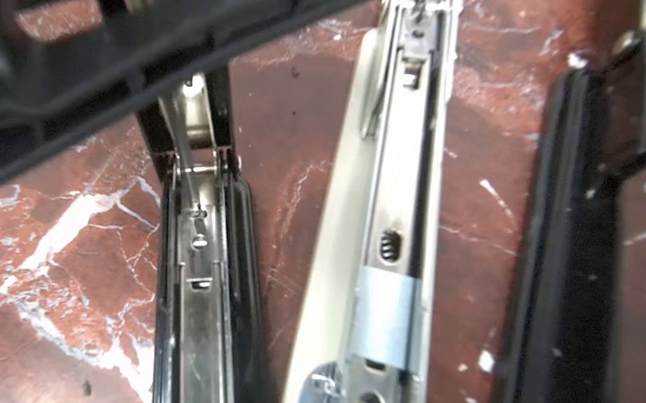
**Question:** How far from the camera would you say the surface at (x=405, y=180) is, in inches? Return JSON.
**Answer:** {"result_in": 4.8}

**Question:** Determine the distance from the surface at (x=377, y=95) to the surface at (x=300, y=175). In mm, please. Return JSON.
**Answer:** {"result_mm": 35}

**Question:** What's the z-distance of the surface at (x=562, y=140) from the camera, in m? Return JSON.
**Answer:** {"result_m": 0.157}

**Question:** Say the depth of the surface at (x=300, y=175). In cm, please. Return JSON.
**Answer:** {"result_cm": 15.0}

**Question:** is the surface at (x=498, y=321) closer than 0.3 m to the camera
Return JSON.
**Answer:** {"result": true}

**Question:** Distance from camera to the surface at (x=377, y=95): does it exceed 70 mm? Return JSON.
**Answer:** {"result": true}

